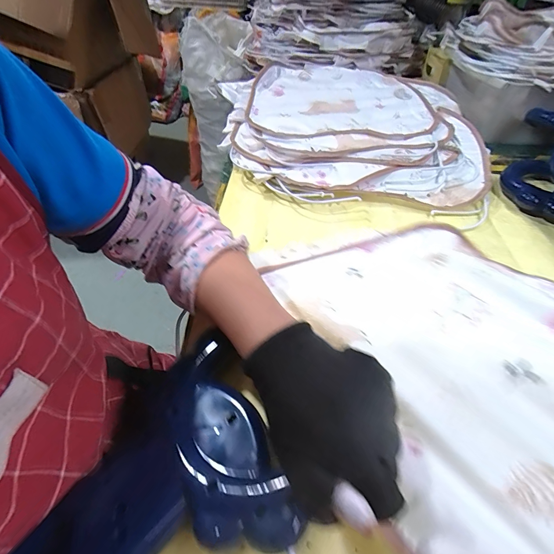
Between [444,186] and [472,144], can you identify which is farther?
[472,144]

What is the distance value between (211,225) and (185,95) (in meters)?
2.599

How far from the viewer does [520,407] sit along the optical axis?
26.9 centimetres

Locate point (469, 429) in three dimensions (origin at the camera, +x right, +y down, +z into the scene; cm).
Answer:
(15.0, 11.9, 25.9)

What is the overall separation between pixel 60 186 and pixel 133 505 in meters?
0.235

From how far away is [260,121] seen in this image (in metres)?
0.657

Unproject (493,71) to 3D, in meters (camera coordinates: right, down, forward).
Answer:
(0.445, -0.423, 0.684)

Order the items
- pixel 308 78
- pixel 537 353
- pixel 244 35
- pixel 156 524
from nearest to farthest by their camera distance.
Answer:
pixel 156 524 → pixel 537 353 → pixel 308 78 → pixel 244 35

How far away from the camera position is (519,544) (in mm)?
202

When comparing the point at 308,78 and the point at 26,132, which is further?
the point at 308,78

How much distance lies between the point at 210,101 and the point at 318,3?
1.664 feet

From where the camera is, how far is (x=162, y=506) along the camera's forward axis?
0.220 meters

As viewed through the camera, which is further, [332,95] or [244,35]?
[244,35]

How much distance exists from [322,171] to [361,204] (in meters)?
0.085

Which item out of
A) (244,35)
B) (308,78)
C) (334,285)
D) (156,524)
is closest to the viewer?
(156,524)

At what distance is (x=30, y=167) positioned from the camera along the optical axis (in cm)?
23.5

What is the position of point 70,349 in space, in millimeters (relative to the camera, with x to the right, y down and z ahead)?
(-164, 58, 264)

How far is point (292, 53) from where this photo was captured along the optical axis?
39.33 inches

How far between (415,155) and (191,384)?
533 mm

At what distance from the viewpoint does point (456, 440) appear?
25.4 cm

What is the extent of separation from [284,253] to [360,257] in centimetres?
10.2

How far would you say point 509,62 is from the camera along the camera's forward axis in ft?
2.281

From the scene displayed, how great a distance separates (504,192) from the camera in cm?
58.1
